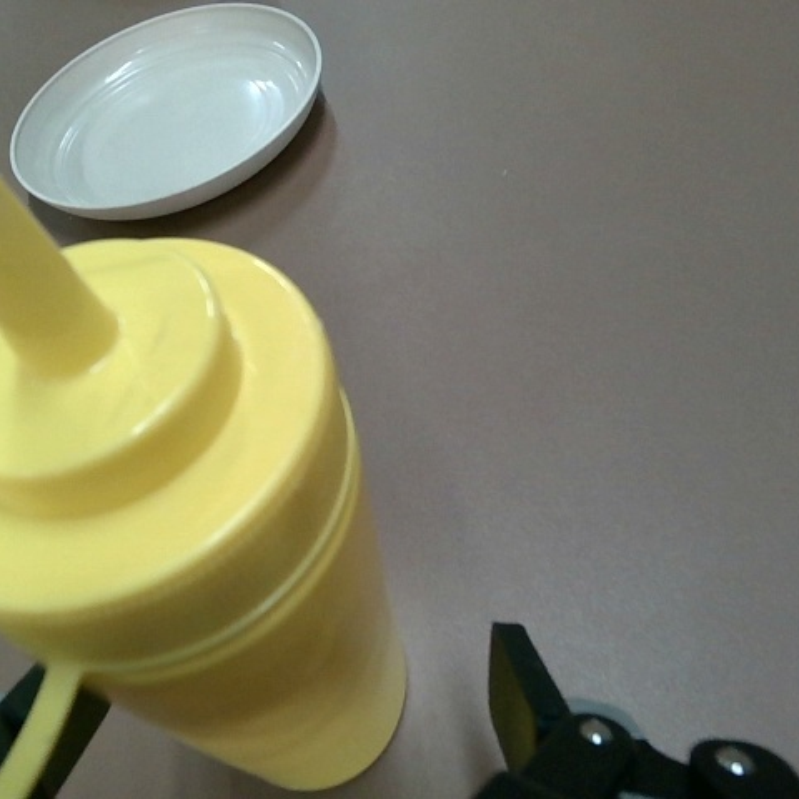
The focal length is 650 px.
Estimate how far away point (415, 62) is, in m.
0.392
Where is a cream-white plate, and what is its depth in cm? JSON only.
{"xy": [187, 100], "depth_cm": 41.6}
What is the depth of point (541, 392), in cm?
25.8
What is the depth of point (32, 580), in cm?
7.6
